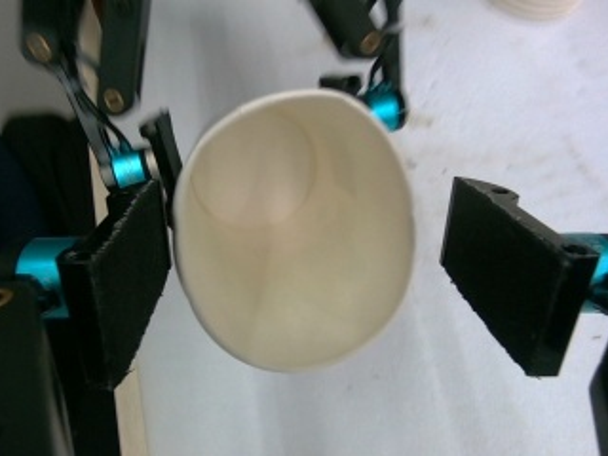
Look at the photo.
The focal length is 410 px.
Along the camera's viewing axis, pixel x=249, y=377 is 7.7 inches out.
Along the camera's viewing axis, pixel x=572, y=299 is 3.0 inches out.
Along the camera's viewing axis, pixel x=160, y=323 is 7.8 inches out.
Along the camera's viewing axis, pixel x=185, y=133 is 9.2 inches out.
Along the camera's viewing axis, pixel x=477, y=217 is 4.0 inches out.
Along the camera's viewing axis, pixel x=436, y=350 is 8.1 inches out.
